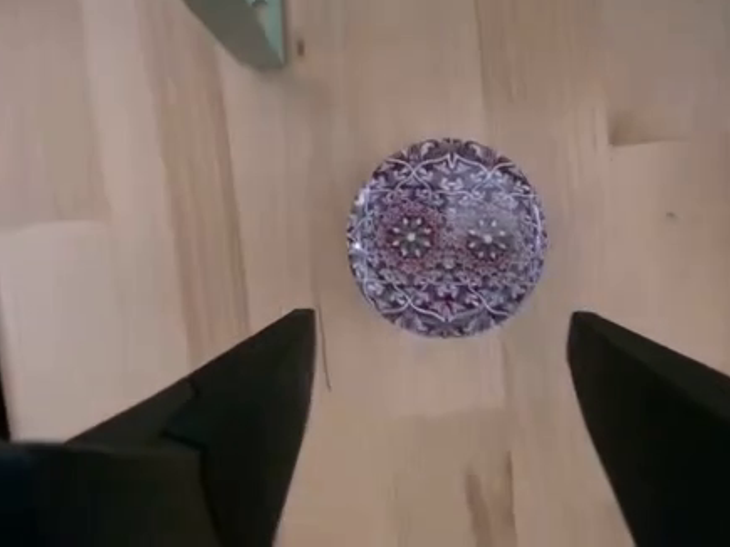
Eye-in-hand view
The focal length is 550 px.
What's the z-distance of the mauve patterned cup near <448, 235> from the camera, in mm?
Roughly 162 mm from the viewpoint.

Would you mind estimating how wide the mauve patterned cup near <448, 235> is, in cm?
About 6.0 cm across.

